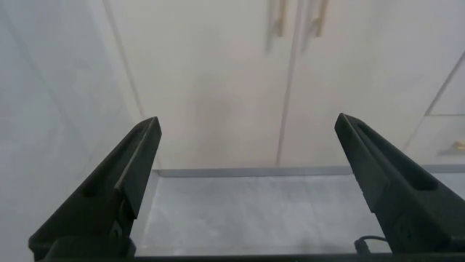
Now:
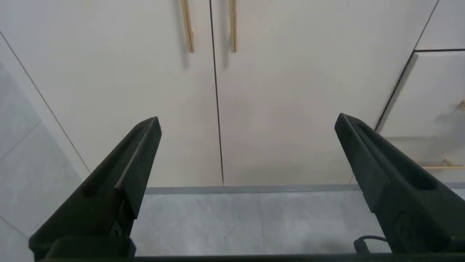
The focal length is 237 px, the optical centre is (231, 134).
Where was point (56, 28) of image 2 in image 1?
[162, 15]
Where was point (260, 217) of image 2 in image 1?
[309, 196]
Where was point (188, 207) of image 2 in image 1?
[240, 189]
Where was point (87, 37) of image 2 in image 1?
[187, 23]
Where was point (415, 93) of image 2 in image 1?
out of view
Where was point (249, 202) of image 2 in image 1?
[296, 184]
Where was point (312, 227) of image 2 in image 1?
[358, 205]
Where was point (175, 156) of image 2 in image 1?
[239, 137]
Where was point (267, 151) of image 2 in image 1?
[324, 132]
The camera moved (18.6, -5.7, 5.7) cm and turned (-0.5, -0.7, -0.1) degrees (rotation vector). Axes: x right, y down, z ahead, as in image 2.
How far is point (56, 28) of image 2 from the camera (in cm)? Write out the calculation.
Match in image 1: (162, 15)
Lens distortion: small
Without the rotation = (162, 15) rotated by (0.5, 0.7, 0.1) degrees = (165, 13)
Parallax in x = 165 - 56 = 109 px
Pixels from centre = 165 - 231 = -66 px
Depth = (focal length * move right - pixels from centre * move ahead) / parallax = (237 * 18.6 - (-66) * 5.7) / 109 = (4408.2 - (-376.2)) / 109 = 4784.4 / 109 = 43.9 cm
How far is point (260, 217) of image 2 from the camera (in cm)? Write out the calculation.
Match in image 1: (309, 196)
Lens distortion: small
Without the rotation = (309, 196) rotated by (0.5, 0.7, 0.1) degrees = (312, 194)
Parallax in x = 312 - 260 = 52 px
Pixels from centre = 312 - 231 = 81 px
Depth = (focal length * move right - pixels from centre * move ahead) / parallax = (237 * 18.6 - 81 * 5.7) / 52 = (4408.2 - 461.7) / 52 = 3946.5 / 52 = 75.9 cm
